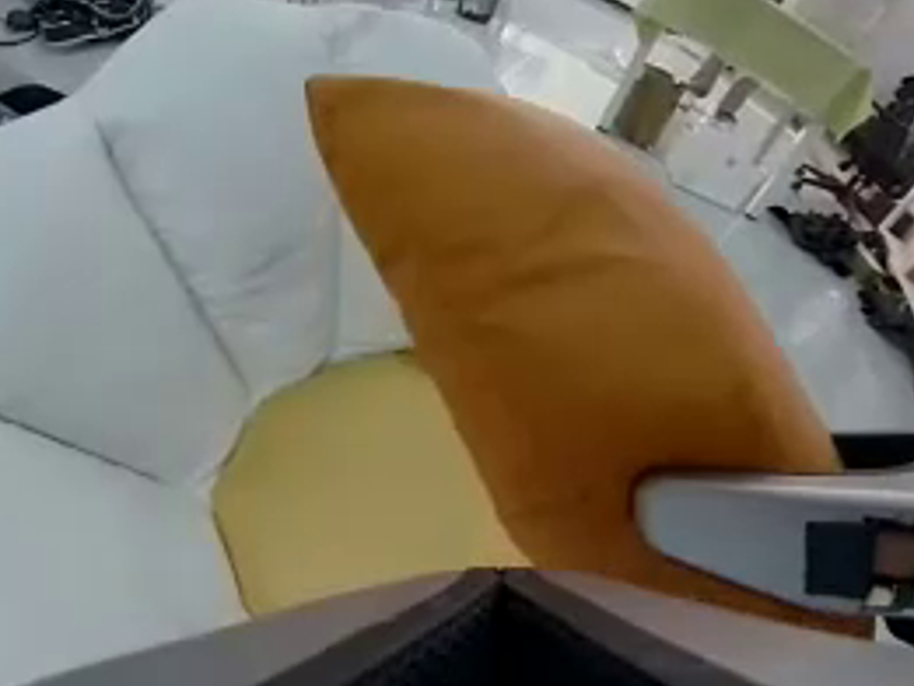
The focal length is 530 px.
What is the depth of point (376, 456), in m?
0.550
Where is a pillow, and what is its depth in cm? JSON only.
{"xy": [590, 348], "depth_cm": 17.5}
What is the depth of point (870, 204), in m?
2.700
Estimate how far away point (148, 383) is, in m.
0.406
